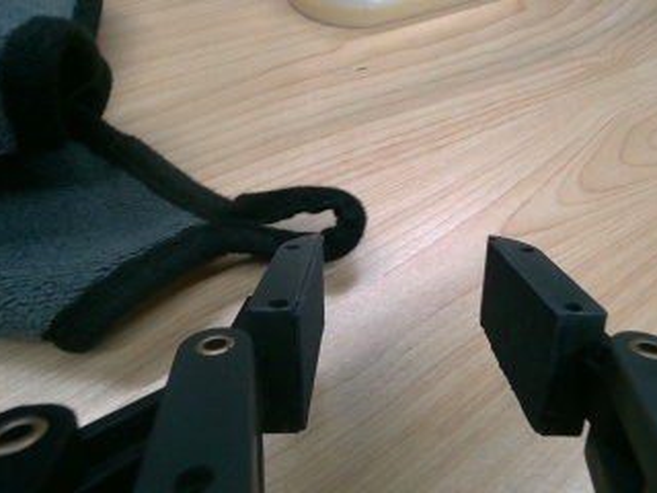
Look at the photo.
Distance, point (446, 200) to point (50, 183)?
Options: 64 mm | 128 mm | 32 mm
128 mm
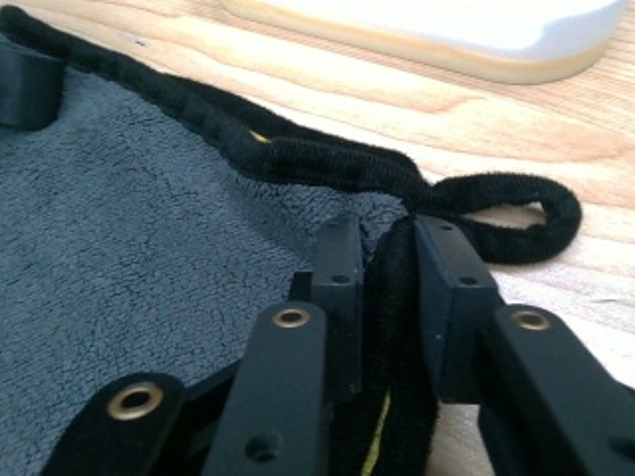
Distance, point (179, 90) to point (370, 30)?
Options: 70 mm | 43 mm
70 mm
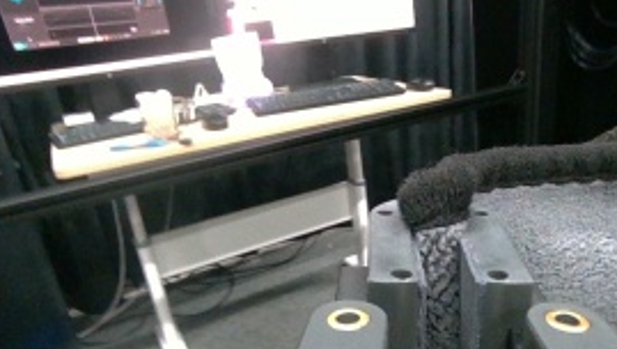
Distance, point (510, 5) to point (292, 228)?
Options: 300 mm | 544 mm | 988 mm | 1794 mm
988 mm
